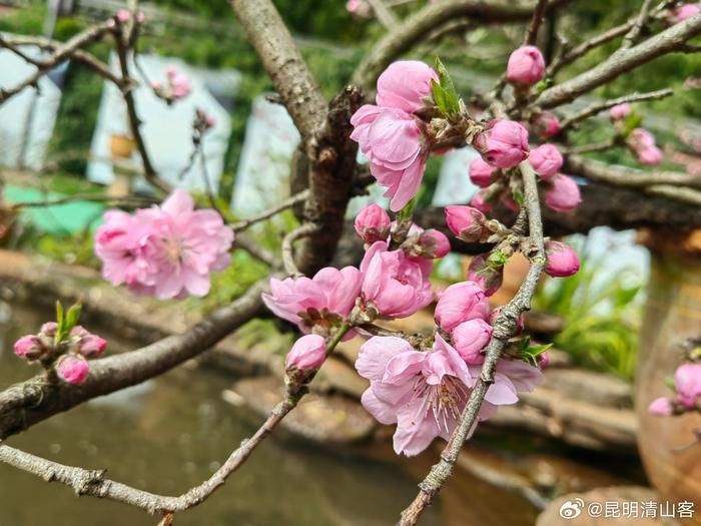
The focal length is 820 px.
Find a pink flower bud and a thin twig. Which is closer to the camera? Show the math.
Pink flower bud: at (405, 85), depth ~ 20.0 cm
Thin twig: at (612, 104), depth ~ 27.5 cm
Compare the depths: 20.0 < 27.5
Closer to the camera: pink flower bud
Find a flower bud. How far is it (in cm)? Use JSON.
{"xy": [461, 305], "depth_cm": 19.1}
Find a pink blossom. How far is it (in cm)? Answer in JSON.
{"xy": [430, 389], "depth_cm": 20.0}
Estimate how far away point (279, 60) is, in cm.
29.3
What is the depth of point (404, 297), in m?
0.20
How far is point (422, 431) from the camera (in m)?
0.20
